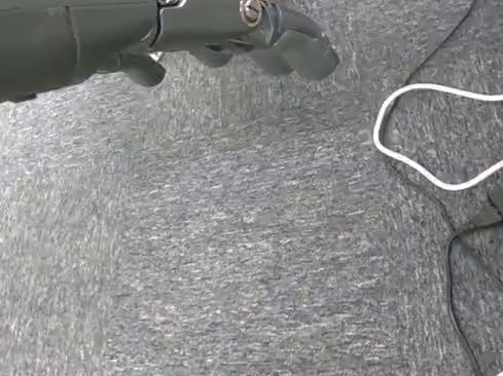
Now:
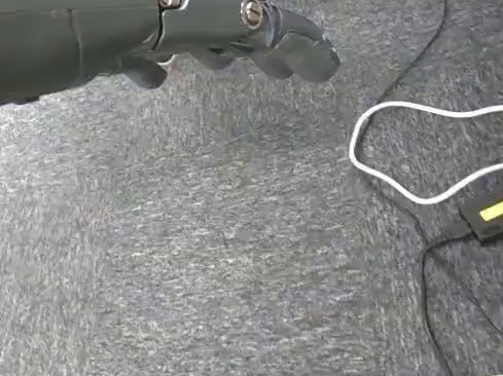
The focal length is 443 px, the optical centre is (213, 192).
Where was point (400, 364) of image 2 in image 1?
[423, 352]
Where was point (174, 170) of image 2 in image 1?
[192, 152]
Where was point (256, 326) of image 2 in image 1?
[275, 311]
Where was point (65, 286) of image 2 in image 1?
[82, 268]
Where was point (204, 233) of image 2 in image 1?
[222, 217]
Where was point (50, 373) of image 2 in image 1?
[68, 354]
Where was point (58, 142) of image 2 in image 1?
[74, 124]
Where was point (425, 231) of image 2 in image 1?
[452, 218]
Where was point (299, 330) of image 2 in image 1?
[319, 316]
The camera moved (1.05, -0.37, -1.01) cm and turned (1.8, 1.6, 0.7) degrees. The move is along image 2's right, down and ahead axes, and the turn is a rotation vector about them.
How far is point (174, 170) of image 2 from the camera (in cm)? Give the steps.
In image 1: (192, 152)
Lens distortion: small
With the camera's turn undone = (192, 152) rotated by (-1.8, -1.6, -0.7) degrees = (179, 166)
Shift in x = 179 - 174 = 5 px, too small to triangulate
Estimated depth ≈ 78.5 cm
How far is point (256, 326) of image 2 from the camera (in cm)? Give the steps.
In image 1: (275, 311)
Lens distortion: small
With the camera's turn undone = (275, 311) rotated by (-1.8, -1.6, -0.7) degrees = (264, 325)
Shift in x = 264 - 256 = 8 px, too small to triangulate
Estimated depth ≈ 59.4 cm
